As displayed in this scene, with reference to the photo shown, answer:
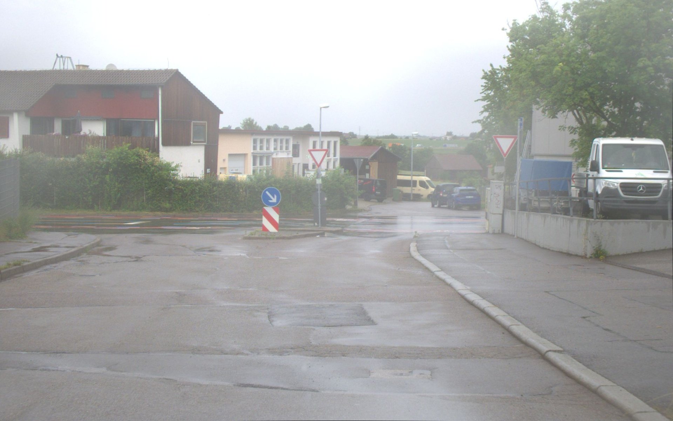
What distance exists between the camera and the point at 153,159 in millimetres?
65329

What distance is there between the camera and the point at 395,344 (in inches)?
486

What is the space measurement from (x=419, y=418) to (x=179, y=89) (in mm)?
67062

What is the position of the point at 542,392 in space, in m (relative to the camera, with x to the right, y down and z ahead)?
(1.59, 1.41, 9.17)

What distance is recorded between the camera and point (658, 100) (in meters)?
39.4

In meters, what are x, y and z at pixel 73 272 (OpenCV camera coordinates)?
(-4.80, 1.21, 22.06)

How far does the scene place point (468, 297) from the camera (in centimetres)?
1715

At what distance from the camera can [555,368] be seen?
34.2ft

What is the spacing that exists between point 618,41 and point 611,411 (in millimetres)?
30235

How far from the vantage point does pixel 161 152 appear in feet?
216

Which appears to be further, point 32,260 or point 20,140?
point 20,140

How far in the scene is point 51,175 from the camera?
65679mm

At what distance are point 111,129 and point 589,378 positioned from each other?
69015 millimetres

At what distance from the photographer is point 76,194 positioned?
65969mm

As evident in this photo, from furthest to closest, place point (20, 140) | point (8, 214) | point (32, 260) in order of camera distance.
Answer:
1. point (20, 140)
2. point (8, 214)
3. point (32, 260)

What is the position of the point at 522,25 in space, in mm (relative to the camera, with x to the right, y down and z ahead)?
(6508, -6198, 41454)

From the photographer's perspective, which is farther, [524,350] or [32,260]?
[32,260]

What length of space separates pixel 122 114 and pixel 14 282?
187 feet

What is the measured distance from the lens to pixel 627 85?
126ft

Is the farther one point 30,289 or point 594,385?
point 30,289

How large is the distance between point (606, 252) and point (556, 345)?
40.6ft

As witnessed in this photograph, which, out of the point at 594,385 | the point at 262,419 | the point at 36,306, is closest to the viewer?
the point at 262,419

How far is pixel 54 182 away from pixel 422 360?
187 ft
